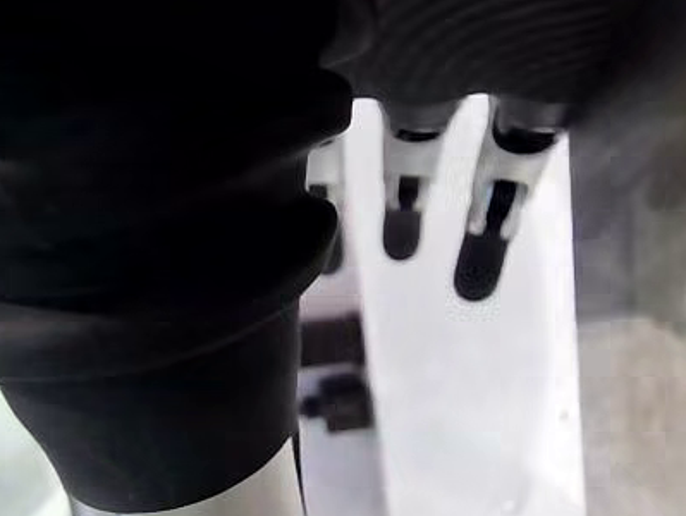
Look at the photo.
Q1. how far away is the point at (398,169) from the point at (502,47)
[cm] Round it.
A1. Roughly 7 centimetres

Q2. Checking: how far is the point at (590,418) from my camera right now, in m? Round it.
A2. Roughly 0.09 metres

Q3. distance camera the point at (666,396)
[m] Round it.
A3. Roughly 0.07 metres

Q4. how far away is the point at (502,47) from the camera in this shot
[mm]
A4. Roughly 82 millimetres

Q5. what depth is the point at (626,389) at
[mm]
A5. Roughly 77 millimetres

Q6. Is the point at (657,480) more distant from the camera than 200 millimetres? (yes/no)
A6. No

